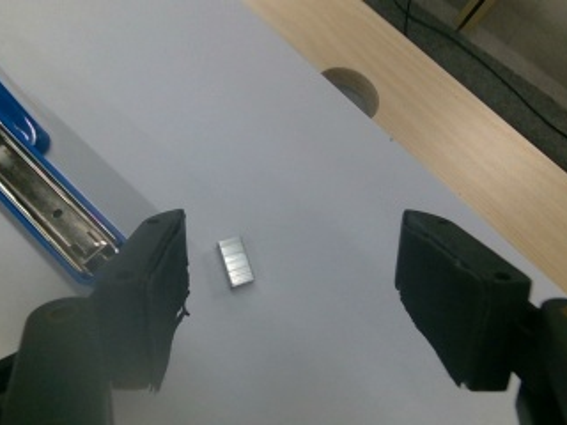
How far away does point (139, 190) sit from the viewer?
20.1 cm

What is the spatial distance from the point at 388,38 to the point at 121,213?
9.65 inches

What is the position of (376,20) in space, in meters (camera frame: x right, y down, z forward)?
(0.074, -0.154, 0.313)

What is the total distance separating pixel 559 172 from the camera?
300mm

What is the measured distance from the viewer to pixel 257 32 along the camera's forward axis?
0.25 meters

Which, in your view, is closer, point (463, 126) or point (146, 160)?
point (146, 160)

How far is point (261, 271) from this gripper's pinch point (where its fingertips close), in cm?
9.2

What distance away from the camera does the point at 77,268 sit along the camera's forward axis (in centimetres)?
14.7

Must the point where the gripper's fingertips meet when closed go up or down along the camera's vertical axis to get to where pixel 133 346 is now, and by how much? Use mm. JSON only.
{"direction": "down", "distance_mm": 18}

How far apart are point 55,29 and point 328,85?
17.2 cm

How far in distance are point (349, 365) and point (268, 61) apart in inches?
7.38

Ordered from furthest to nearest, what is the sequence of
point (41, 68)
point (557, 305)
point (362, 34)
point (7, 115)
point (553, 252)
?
1. point (362, 34)
2. point (553, 252)
3. point (41, 68)
4. point (7, 115)
5. point (557, 305)

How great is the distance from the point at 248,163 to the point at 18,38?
0.16 metres

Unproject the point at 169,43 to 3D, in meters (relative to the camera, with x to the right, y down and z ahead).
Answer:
(-0.072, -0.106, 0.237)

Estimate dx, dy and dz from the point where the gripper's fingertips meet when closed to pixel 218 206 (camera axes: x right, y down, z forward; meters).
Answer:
(-0.037, -0.010, 0.095)

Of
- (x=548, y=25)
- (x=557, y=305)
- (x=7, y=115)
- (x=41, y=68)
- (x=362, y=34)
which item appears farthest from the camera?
(x=548, y=25)

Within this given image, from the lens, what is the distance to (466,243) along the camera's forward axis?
0.08m

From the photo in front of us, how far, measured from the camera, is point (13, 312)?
0.17 metres

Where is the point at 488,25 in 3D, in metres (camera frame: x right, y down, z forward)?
(0.728, -0.669, 1.416)

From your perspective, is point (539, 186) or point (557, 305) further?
point (539, 186)

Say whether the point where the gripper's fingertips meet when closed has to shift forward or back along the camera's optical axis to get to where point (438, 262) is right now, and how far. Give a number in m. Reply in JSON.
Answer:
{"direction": "back", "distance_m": 0.030}

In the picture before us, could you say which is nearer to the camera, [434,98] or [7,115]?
[7,115]

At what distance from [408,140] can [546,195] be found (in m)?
0.11

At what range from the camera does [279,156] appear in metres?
0.23

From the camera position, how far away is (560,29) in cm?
129.1

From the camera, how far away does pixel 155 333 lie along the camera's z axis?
0.07 meters

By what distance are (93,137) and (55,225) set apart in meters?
0.07
